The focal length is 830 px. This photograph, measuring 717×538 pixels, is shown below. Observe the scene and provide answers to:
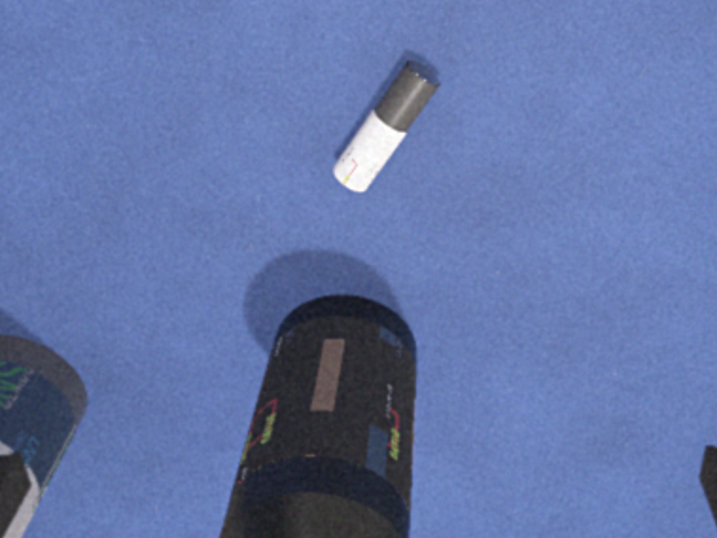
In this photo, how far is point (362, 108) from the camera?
302 millimetres

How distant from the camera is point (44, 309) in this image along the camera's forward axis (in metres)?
0.366

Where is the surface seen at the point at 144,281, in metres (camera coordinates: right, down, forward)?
(-0.087, 0.005, 0.354)

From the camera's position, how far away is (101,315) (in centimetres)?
36.5

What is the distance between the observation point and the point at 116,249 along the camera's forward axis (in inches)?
13.62

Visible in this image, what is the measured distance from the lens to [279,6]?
0.284 m

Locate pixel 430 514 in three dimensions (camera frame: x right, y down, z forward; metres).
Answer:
(0.036, 0.121, 0.419)

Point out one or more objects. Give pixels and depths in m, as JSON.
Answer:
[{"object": "battery", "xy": [386, 125], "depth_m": 0.289}, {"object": "bottle", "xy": [322, 487], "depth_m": 0.264}]

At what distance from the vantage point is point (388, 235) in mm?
331

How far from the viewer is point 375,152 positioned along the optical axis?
29.6 centimetres

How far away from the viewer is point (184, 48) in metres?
0.296
